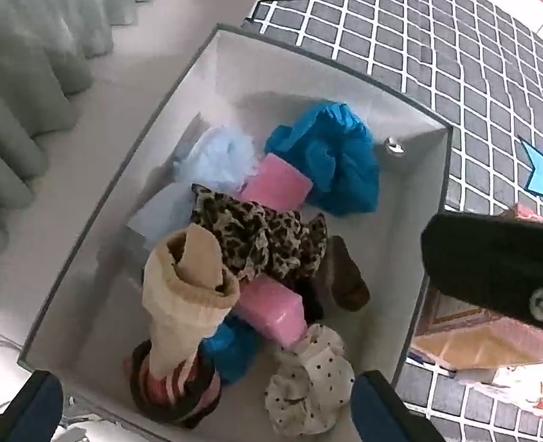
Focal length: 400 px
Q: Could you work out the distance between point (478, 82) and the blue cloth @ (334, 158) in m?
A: 0.313 metres
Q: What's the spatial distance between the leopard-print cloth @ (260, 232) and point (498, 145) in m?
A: 0.375 metres
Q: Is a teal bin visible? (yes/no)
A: no
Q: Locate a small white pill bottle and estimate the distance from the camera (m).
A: I don't see the small white pill bottle anywhere in the frame.
